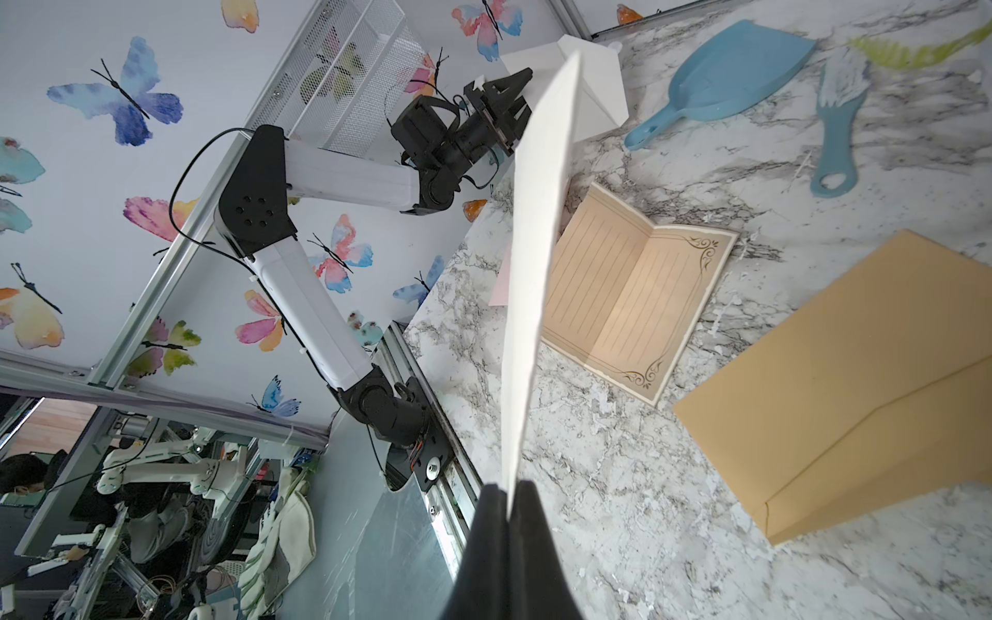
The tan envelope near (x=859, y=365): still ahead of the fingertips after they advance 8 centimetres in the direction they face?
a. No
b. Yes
b. Yes
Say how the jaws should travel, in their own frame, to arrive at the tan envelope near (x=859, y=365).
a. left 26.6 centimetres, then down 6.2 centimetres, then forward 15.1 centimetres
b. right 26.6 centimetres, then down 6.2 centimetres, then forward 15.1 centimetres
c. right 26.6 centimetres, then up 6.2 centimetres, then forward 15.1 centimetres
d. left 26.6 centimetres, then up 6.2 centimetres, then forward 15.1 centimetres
b. right 26.6 centimetres, then down 6.2 centimetres, then forward 15.1 centimetres
